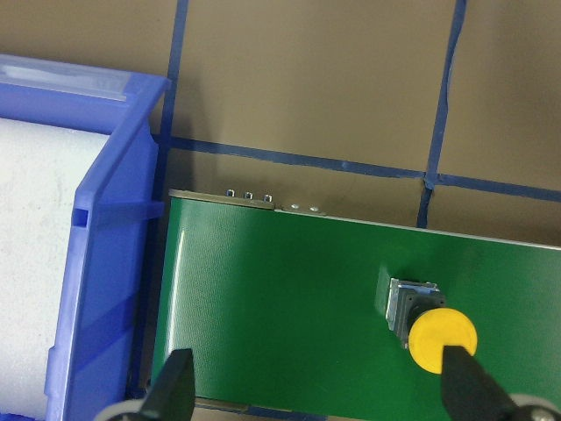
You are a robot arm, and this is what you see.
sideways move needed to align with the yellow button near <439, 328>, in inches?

3.1 inches right

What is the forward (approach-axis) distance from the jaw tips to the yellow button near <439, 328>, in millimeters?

76 millimeters

